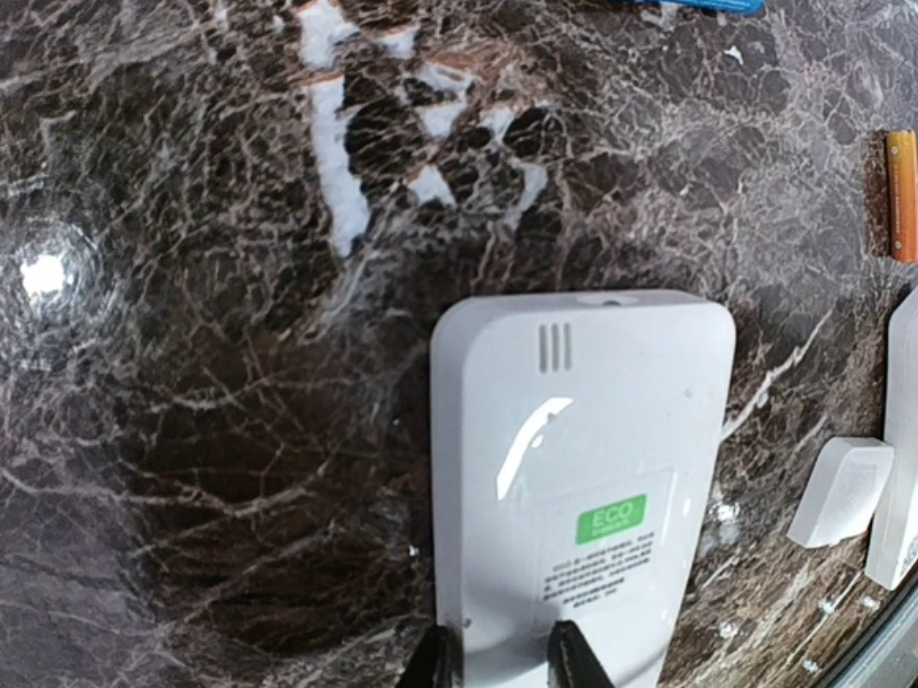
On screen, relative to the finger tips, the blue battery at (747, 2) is higher.
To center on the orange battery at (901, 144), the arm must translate right.
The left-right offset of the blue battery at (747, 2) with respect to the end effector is 0.049 m to the right.
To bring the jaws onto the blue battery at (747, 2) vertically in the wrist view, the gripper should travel 0.119 m up.
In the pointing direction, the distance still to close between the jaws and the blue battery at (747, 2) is 0.044 m.
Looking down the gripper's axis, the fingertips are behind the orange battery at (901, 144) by 0.078 m.
